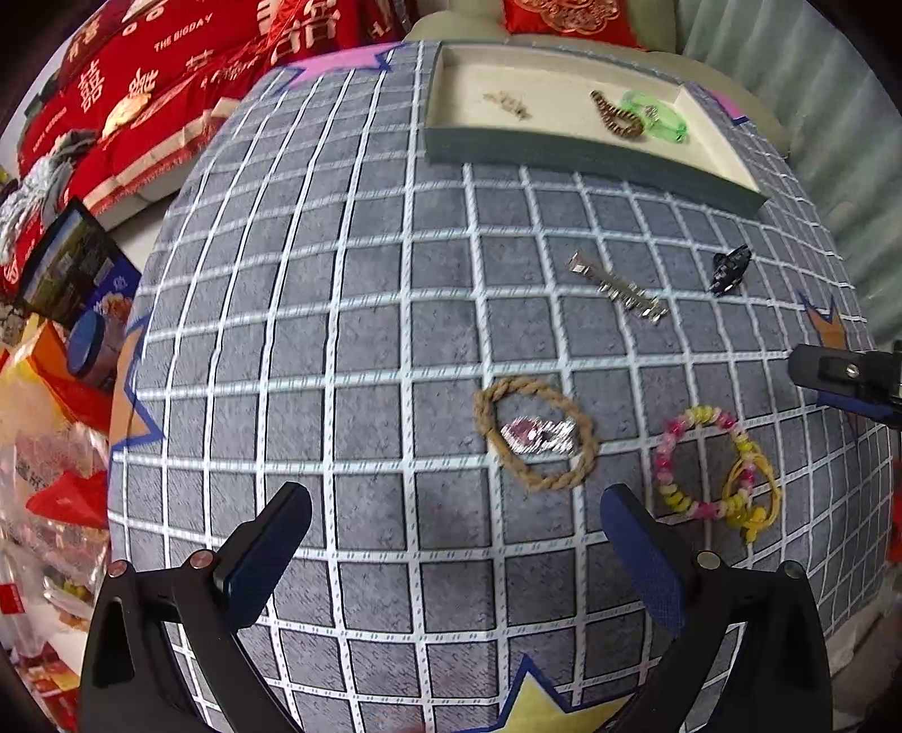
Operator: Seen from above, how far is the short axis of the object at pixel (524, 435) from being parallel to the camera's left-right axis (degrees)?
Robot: 84
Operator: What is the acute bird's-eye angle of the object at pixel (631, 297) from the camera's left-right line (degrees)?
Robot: 29
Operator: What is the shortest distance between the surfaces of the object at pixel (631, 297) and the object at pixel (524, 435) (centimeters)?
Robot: 7.4
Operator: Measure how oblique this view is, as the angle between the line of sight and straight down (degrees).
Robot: 18
